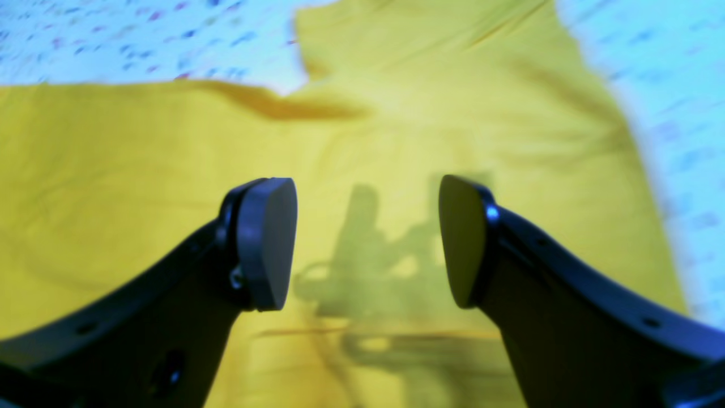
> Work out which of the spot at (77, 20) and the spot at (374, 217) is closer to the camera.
The spot at (374, 217)
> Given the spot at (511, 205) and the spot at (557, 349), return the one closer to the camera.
The spot at (557, 349)
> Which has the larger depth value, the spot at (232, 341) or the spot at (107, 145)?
The spot at (107, 145)
